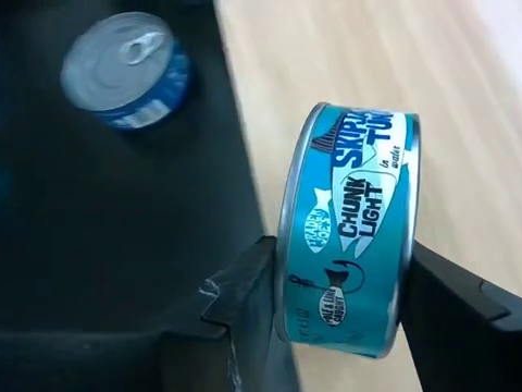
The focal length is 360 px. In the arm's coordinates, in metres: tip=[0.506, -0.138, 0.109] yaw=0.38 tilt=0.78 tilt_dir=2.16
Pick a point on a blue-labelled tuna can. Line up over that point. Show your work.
Blue-labelled tuna can: pixel (340, 228)
Where the gripper would land: (341, 253)
Gap right in the picture ≈ 0.004 m
Gap up in the picture ≈ 0.001 m
Picture right, in the arm's axes = (cos(yaw), sin(yaw)) = (cos(0.38), sin(0.38)) = (0.929, 0.371)
Picture up, in the arm's axes = (-sin(yaw), cos(yaw)) = (-0.371, 0.929)
Move = gap right × picture right + gap up × picture up = 0.004 × (0.929, 0.371) + 0.001 × (-0.371, 0.929) = (0.003, 0.002) m
New position = tip + move = (0.506, -0.138) + (0.003, 0.002) = (0.509, -0.136) m
Distance to move = √(0.003² + 0.002²) = 0.004 m
Lined up before the move (within 0.02 m)? 0.004 < 0.02, so yes
